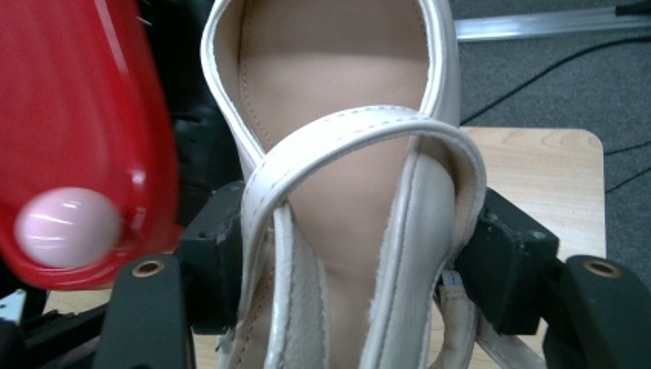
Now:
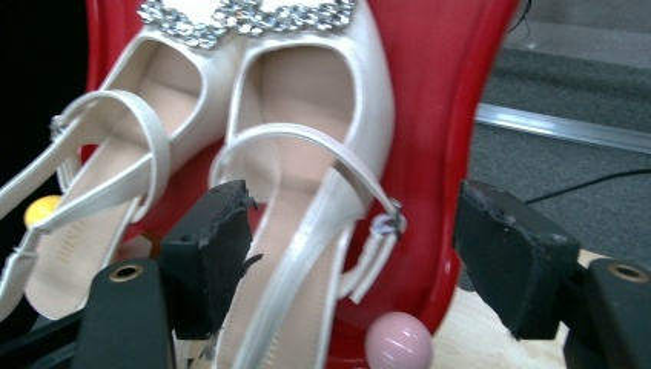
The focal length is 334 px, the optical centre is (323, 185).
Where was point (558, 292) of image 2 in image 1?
on the gripper
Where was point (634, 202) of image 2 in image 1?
[585, 83]
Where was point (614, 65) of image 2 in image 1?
out of view
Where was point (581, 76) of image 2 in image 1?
out of view
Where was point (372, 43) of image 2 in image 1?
out of view
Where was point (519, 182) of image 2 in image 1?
[469, 93]
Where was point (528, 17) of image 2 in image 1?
out of view
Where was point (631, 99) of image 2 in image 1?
out of view
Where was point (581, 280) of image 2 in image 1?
on the gripper
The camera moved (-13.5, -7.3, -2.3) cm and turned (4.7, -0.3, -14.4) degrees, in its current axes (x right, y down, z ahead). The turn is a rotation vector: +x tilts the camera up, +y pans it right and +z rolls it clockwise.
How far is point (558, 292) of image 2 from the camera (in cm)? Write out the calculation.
Same point in image 1: it moves with the camera, so can't triangulate
Depth by eye ≈ 6.9 cm
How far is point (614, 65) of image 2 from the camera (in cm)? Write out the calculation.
Same point in image 1: out of view, so can't triangulate
Depth by eye ≈ 124.2 cm
